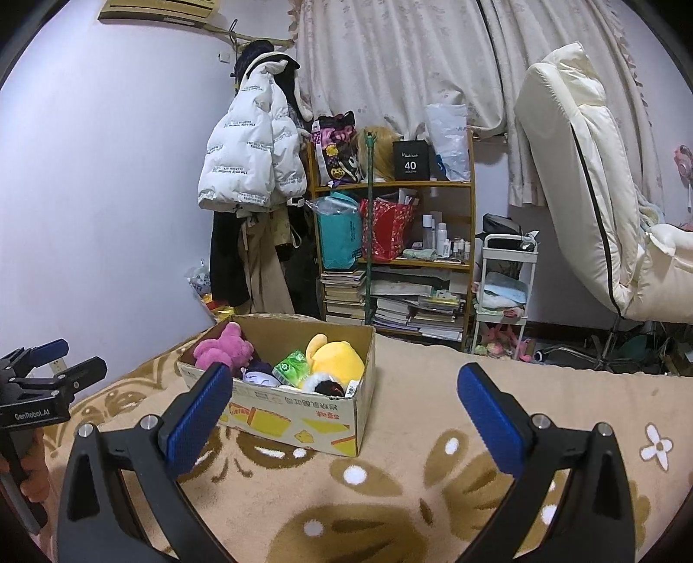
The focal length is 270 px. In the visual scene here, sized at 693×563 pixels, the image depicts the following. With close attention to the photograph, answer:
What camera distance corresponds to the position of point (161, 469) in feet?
0.14

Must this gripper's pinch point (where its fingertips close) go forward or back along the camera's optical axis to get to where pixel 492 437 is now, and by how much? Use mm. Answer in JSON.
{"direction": "back", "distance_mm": 60}

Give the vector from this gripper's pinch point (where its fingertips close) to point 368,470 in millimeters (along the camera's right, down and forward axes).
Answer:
(27, 180, 134)

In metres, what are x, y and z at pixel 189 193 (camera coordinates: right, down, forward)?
(-0.807, -0.494, 1.164)

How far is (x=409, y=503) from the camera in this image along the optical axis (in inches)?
8.37

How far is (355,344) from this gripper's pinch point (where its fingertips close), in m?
0.25

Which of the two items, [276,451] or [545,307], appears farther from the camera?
[545,307]

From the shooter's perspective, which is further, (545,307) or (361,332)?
(545,307)

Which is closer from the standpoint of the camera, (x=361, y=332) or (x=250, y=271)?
(x=361, y=332)

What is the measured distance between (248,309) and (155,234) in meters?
0.61

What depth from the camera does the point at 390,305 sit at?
1.19m

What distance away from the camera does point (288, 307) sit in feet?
4.22

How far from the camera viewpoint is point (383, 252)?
110.4cm

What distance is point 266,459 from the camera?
281mm

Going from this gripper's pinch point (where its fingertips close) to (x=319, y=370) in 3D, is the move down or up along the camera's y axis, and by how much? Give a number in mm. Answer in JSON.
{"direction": "down", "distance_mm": 71}

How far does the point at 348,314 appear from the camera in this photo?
49.74 inches

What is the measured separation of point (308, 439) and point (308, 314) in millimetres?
1099

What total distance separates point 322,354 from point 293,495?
19.0 centimetres

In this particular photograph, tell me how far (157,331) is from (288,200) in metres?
0.92

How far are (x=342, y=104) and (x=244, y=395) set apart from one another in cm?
135.6

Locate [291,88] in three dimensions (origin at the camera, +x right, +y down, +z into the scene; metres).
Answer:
(-0.267, -0.997, 1.045)

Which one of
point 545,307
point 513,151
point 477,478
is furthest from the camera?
point 545,307

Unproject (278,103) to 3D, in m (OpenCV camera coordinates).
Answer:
(-0.297, -0.827, 0.963)

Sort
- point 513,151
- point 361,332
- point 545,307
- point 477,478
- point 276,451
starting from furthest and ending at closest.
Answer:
point 545,307 > point 513,151 > point 361,332 > point 276,451 > point 477,478

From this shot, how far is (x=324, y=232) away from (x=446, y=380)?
2.810 ft

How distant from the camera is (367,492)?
23.4 cm

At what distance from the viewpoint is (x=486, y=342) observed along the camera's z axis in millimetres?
1006
